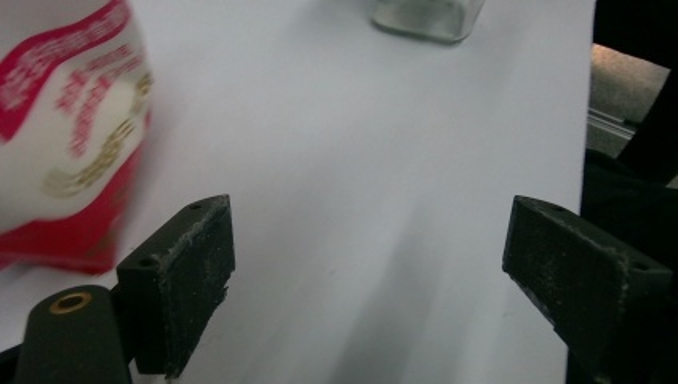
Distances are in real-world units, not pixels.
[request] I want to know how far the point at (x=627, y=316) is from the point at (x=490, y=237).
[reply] approximately 9.8 cm
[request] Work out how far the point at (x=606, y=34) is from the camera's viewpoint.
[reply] approximately 124.7 cm
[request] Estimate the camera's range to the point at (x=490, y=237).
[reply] approximately 15.9 cm
